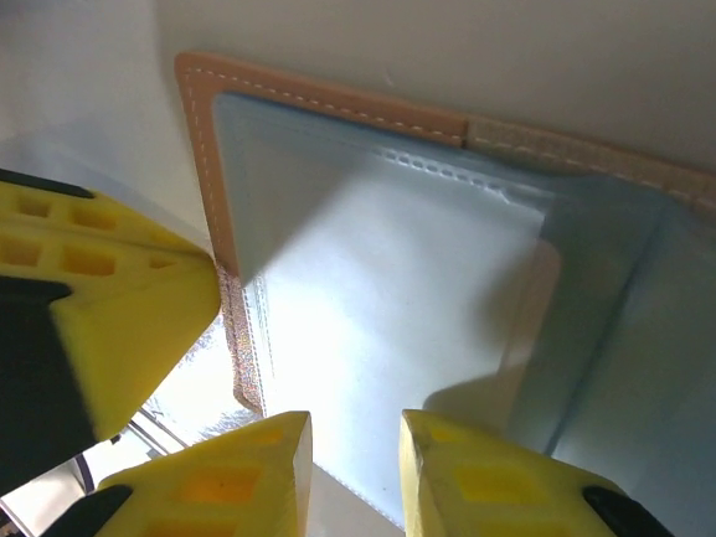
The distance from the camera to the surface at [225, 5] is 3.2 inches.
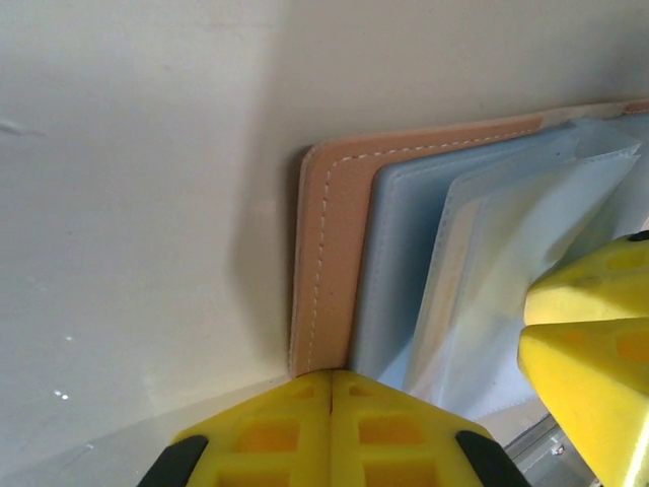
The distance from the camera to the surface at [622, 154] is 4.6 inches.
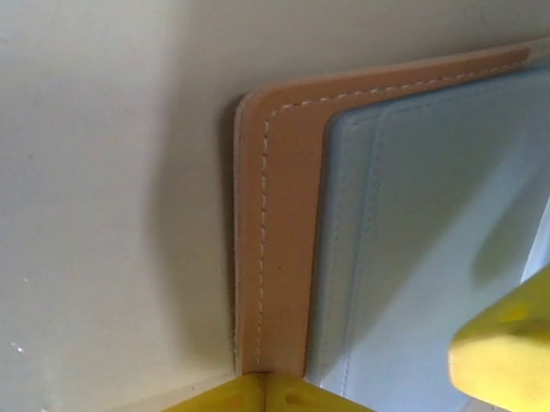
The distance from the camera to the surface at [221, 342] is 3.3 inches.
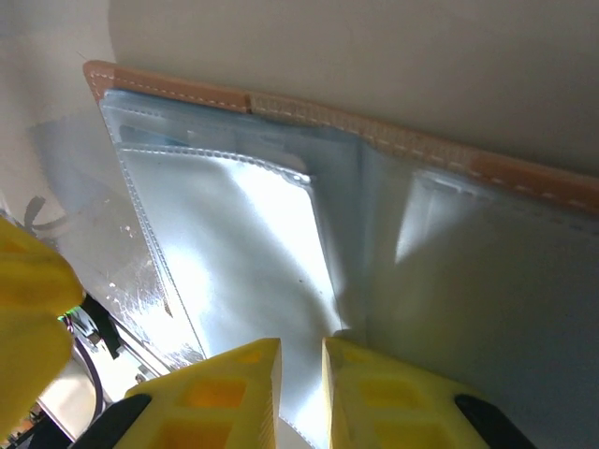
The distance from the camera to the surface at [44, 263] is 3.6 inches.
